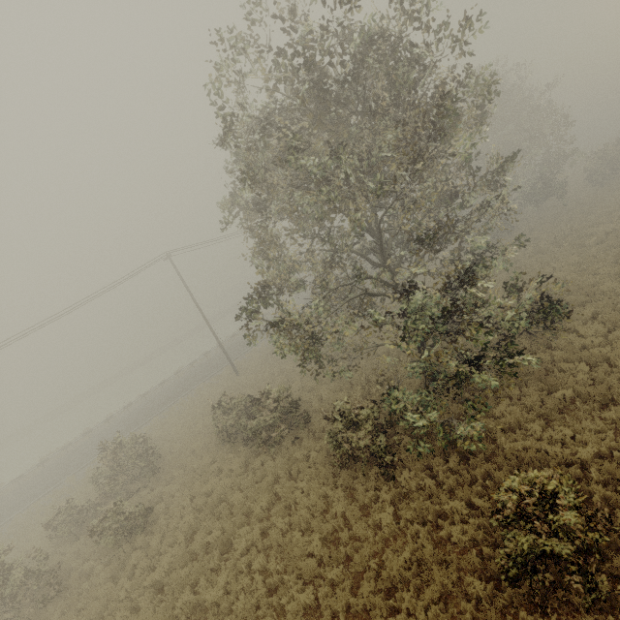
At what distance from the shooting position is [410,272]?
12.5m

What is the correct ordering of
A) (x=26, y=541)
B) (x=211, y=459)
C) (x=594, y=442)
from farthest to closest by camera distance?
1. (x=26, y=541)
2. (x=211, y=459)
3. (x=594, y=442)

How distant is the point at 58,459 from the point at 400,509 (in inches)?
1357

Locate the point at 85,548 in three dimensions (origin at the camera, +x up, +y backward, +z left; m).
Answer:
(-11.49, -14.91, 10.79)

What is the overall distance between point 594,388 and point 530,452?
3354 millimetres

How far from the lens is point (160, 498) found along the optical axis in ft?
53.9

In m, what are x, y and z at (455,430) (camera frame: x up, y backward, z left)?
(-3.47, -8.93, -4.20)

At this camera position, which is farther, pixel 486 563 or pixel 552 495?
pixel 486 563

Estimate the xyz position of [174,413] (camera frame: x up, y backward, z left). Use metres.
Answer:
(-9.03, -27.12, 11.82)

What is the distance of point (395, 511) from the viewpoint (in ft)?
32.6

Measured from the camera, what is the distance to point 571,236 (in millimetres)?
21328

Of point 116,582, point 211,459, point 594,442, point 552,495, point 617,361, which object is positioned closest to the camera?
point 552,495

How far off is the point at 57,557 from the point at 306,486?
532 inches

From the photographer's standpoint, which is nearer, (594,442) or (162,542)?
(594,442)

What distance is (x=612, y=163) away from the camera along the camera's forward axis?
28562 millimetres

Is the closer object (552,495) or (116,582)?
(552,495)

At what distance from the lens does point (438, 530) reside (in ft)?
29.0

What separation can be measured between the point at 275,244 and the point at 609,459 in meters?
11.5

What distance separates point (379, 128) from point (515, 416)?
10.2m
